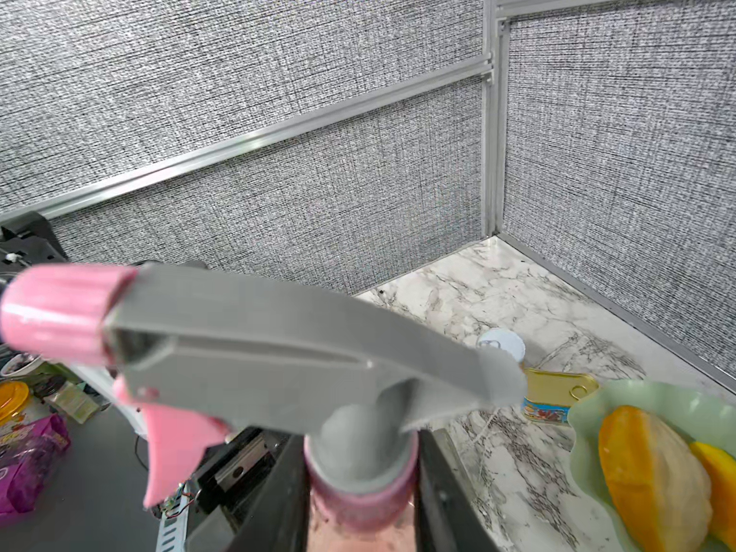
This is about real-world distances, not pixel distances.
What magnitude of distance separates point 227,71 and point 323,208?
30.0 centimetres

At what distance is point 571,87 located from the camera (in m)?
0.572

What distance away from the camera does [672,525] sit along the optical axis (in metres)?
0.324

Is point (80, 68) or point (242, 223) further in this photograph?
point (242, 223)

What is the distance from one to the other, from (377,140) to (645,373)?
0.622 meters

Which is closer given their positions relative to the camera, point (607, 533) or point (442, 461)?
point (442, 461)

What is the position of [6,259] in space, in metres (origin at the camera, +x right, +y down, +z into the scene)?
(-0.322, -0.014, 0.280)

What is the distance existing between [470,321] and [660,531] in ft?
1.228

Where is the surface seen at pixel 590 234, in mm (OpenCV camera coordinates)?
(442, -77, 639)

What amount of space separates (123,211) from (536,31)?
84.3 centimetres

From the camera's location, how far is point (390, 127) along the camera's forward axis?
0.698 meters

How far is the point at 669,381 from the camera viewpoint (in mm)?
491

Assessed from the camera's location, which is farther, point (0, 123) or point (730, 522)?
point (0, 123)

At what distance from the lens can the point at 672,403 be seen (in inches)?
16.60

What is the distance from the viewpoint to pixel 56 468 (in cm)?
59.4

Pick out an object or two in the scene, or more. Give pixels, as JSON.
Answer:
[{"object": "spray nozzle", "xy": [295, 358]}]

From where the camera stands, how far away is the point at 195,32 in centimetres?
51.7

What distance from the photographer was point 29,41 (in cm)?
46.0
